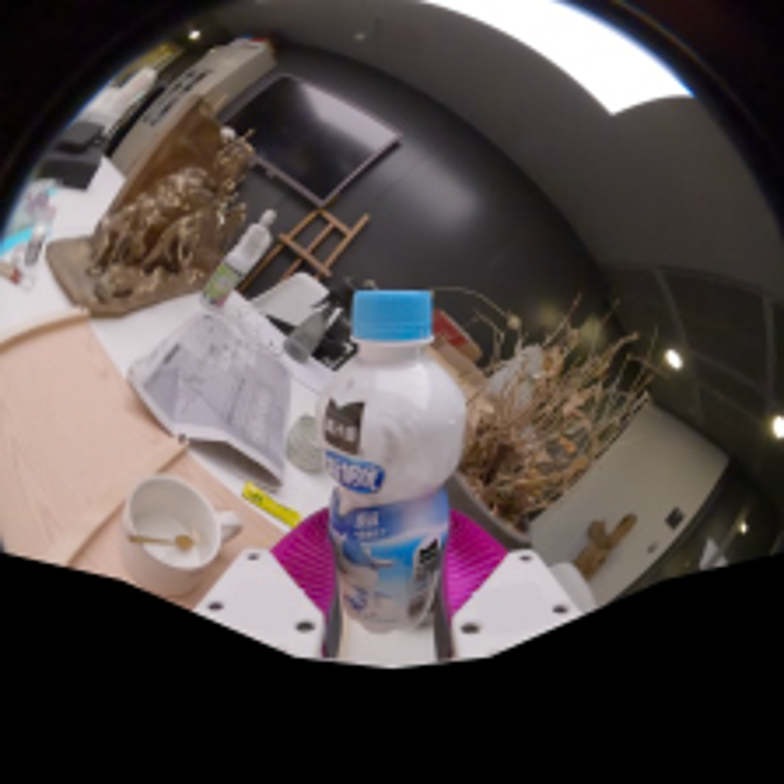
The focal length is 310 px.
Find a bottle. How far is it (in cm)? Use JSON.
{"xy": [390, 421], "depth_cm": 8.8}
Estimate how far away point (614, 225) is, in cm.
160.4
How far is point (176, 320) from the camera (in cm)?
47.8
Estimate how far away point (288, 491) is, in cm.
41.2
